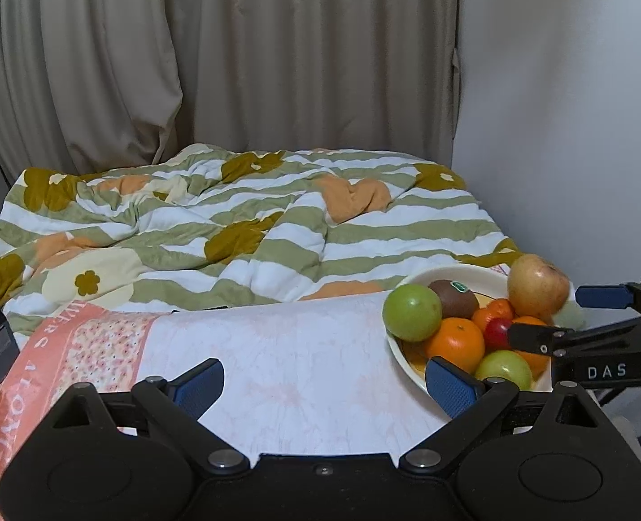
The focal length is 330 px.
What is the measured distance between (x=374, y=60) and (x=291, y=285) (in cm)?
103.6

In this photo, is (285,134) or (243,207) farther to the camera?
(285,134)

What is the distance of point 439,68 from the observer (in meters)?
1.14

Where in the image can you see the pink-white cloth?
(279, 355)

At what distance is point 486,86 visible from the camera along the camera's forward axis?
960 mm

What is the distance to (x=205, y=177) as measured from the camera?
40.84 inches

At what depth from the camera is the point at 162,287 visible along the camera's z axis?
647 millimetres

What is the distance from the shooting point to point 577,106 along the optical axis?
596mm

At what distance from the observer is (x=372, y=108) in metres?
1.30

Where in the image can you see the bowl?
(451, 273)

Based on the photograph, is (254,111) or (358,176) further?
(254,111)

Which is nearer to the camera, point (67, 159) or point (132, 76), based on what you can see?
point (132, 76)

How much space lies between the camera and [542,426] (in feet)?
0.20

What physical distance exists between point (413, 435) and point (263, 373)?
5.84 inches

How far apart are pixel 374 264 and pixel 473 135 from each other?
78.6 cm

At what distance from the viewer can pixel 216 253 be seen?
2.394 feet

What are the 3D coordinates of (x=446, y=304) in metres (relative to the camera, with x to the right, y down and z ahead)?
(0.126, 0.043, 0.317)

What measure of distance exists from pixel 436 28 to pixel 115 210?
4.395ft

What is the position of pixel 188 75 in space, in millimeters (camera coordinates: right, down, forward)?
(-508, -725, 1082)
